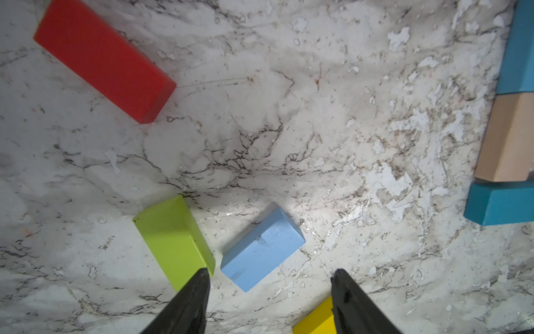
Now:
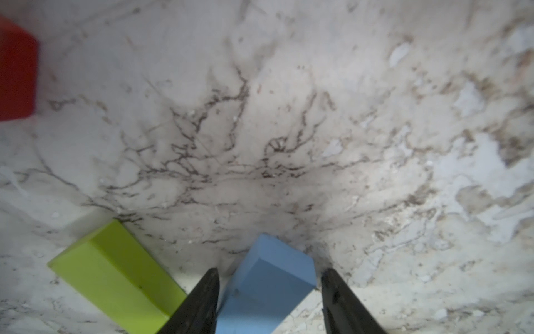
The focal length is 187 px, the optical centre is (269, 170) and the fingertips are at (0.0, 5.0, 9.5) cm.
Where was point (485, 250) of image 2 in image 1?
[391, 226]
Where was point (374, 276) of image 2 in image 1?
[337, 242]
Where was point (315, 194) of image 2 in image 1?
[309, 186]
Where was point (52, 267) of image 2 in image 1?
[136, 221]
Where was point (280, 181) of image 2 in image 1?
[291, 177]
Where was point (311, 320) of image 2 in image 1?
[297, 278]
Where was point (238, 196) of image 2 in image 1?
[266, 184]
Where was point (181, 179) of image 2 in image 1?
[234, 171]
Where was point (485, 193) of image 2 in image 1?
[388, 192]
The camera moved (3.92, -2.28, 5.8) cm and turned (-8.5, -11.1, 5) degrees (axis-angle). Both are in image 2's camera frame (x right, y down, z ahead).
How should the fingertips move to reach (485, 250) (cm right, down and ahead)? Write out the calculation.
Match in image 1: (391, 226)
Lens distortion: small
Without the rotation = (391, 226) rotated by (8.5, 11.1, -5) degrees = (450, 190)
Shift in y = 190 − 250 = -60 px
Pixels from centre = 190 − 170 = 20 px
Depth = (focal length × move down − pixels from centre × move ahead) / shift = (187 × (-2.28) − 20 × 5.8) / (-60) = (-426.36 − 116) / (-60) = -542.36 / (-60) = 9.0 cm
Right of the camera ≈ 10.5 cm
Down from the camera ≈ 3.6 cm
From the fingertips = (right, down, depth) − fingertips = (10.5, 3.6, 9.0) − (0.0, 5.0, 9.5) = (10.5, -1.4, -0.5) cm
Between the fingers? no
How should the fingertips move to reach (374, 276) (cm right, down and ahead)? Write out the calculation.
Match in image 1: (337, 242)
Lens distortion: small
Without the rotation = (337, 242) rotated by (8.5, 11.1, -5) degrees = (383, 209)
Shift in y = 209 − 276 = -67 px
Pixels from centre = 209 − 170 = 39 px
Depth = (focal length × move down − pixels from centre × move ahead) / shift = (187 × (-2.28) − 39 × 5.8) / (-67) = (-426.36 − 226.2) / (-67) = -652.56 / (-67) = 9.7 cm
Right of the camera ≈ 5.5 cm
Down from the camera ≈ 5.2 cm
From the fingertips = (right, down, depth) − fingertips = (5.5, 5.2, 9.7) − (0.0, 5.0, 9.5) = (5.5, 0.2, 0.2) cm
Between the fingers? no
